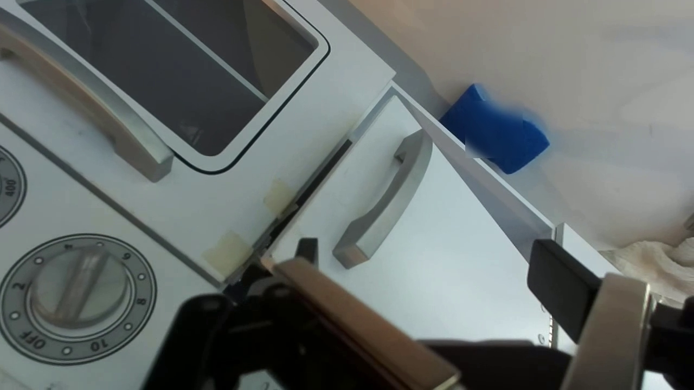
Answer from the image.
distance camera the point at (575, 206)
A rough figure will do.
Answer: approx. 49 centimeters
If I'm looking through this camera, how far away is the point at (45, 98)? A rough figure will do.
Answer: approx. 21 centimeters
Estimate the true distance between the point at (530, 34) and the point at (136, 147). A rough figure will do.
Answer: approx. 37 centimeters
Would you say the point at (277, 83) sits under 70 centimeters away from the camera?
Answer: yes
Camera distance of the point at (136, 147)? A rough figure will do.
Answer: approx. 21 centimeters
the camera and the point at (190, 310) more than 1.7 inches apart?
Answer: yes
